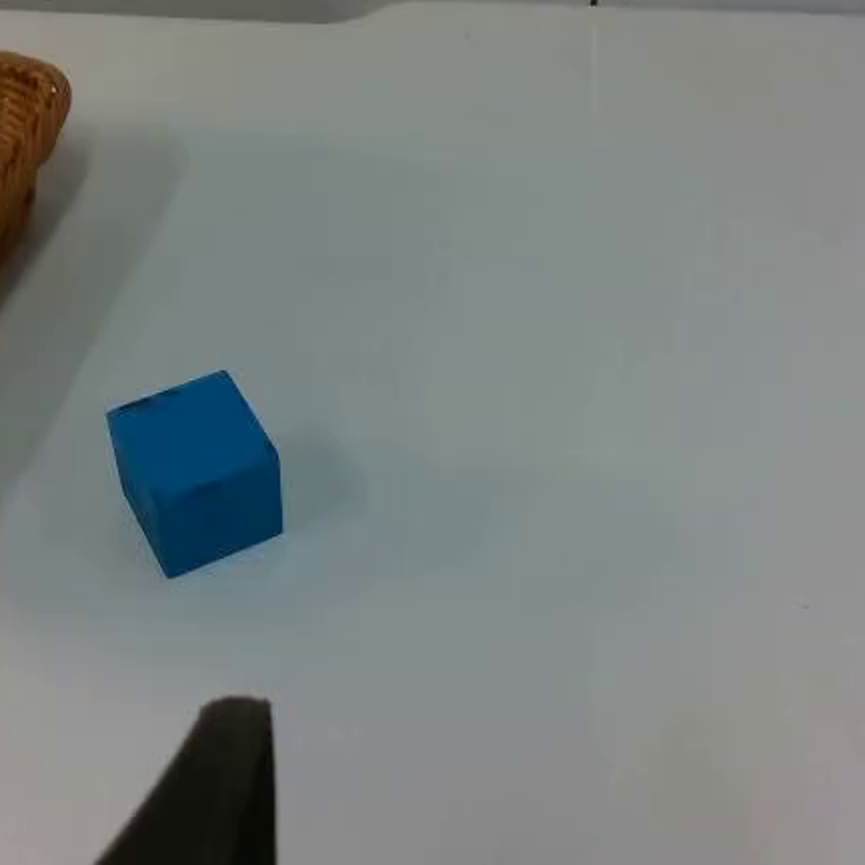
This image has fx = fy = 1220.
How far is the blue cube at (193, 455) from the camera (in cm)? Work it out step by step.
Physical span ≈ 6.6 cm
Edge pixels: (167, 391), (232, 551)
Span in pixels = √((232 − 167)² + (551 − 391)²) = 173 px
Distance = focal length × physical span / span in pixels = 1220 × 6.6 / 173 = 46.5 cm
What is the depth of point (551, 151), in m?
0.63
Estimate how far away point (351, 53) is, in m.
0.69
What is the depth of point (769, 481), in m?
0.49
